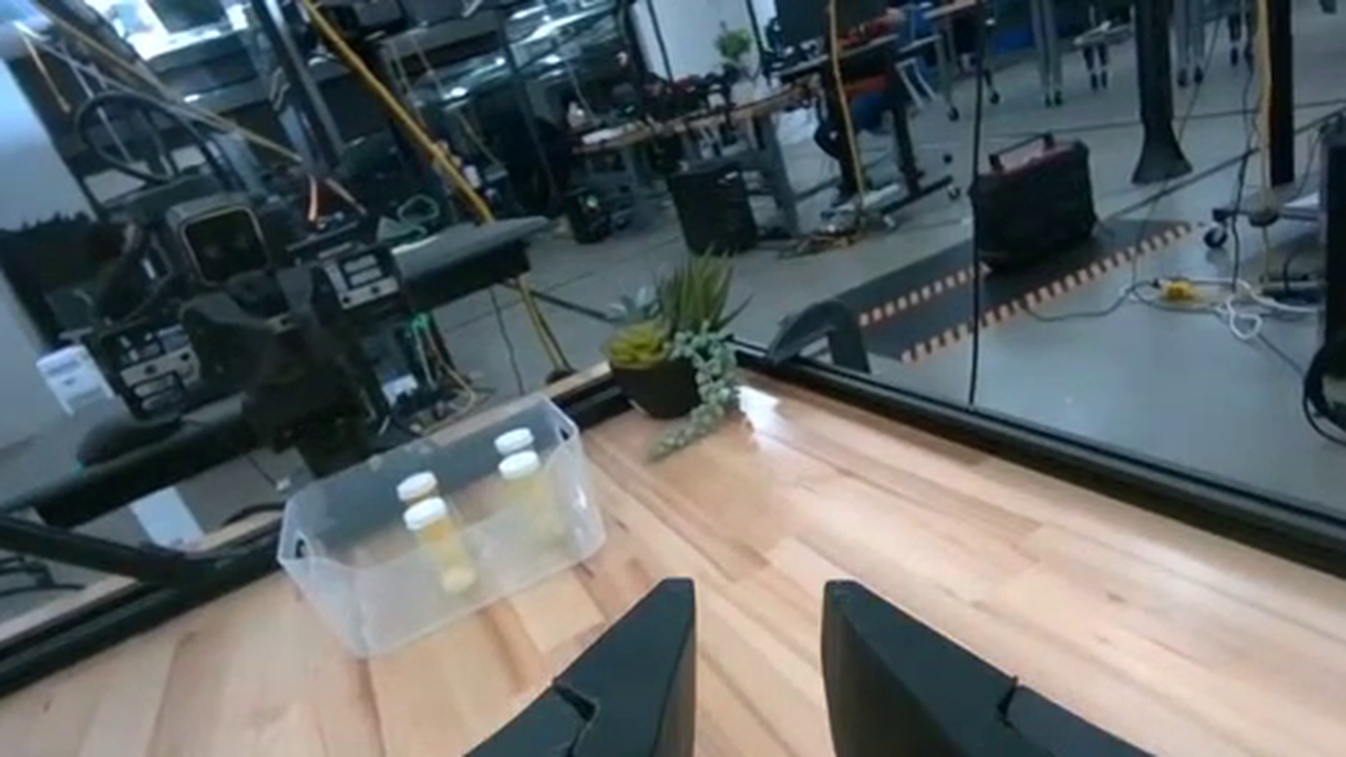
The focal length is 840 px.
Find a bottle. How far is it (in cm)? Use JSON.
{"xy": [428, 523], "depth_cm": 53.0}
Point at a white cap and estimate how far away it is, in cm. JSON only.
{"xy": [516, 441], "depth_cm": 60.3}
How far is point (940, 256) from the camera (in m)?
3.782
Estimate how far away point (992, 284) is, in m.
3.301
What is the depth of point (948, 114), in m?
5.081
